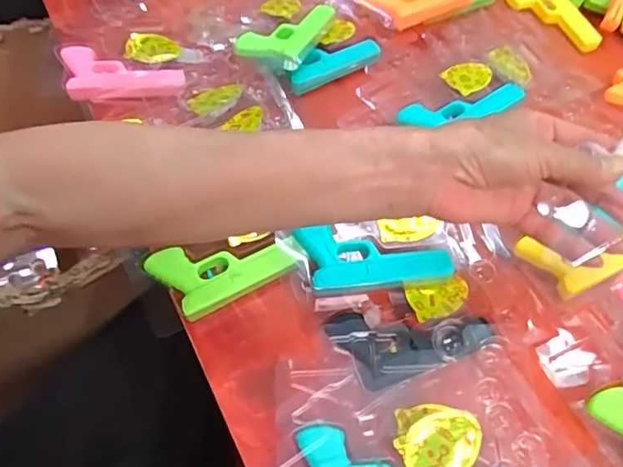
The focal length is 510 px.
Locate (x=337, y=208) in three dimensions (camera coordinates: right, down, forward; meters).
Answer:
(0.016, -0.015, 0.314)

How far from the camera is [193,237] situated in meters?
0.32

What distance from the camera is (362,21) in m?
0.58

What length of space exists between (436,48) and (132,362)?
1.526 feet

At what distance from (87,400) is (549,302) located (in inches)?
17.74

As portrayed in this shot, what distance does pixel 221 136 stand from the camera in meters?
0.30

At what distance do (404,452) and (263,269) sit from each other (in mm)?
168

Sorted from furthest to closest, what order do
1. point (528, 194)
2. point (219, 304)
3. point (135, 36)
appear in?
point (135, 36)
point (219, 304)
point (528, 194)

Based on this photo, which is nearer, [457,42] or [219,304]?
[219,304]

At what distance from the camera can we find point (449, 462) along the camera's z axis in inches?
12.07

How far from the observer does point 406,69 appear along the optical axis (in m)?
0.52

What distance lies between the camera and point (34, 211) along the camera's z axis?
0.29 metres

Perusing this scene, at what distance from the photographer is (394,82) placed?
51.9cm

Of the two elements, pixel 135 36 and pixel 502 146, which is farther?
pixel 135 36

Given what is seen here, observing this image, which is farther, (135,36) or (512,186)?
(135,36)

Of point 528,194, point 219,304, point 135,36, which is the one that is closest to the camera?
point 528,194

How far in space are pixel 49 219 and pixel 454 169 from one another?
0.756ft

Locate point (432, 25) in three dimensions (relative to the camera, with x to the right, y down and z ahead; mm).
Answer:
(141, -241, 590)

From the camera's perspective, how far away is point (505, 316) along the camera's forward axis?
1.304ft

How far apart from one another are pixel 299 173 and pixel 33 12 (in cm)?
64.9

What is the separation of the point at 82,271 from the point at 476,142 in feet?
1.38

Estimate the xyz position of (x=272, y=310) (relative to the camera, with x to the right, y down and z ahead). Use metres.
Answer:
(-0.030, 0.061, 0.406)

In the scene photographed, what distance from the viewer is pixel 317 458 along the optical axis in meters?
0.32
